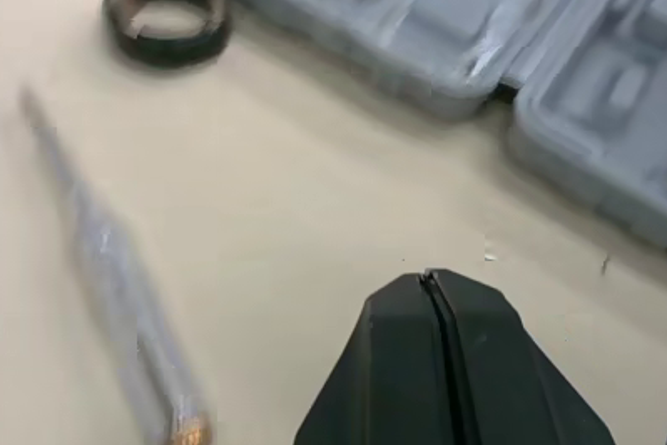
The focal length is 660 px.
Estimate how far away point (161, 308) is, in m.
0.172
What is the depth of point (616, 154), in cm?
22.2
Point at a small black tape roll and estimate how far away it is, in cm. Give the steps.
Location: (168, 51)
Edge pixels: (111, 30), (226, 2)
Span in pixels = sqrt((226 - 111)^2 + (30 - 2)^2) = 118 px
Actual span: about 4.1 cm
Distance from the camera = focal length * actual span / span in pixels = 660 * 4.1 / 118 = 22.9 cm
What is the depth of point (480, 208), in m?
0.210
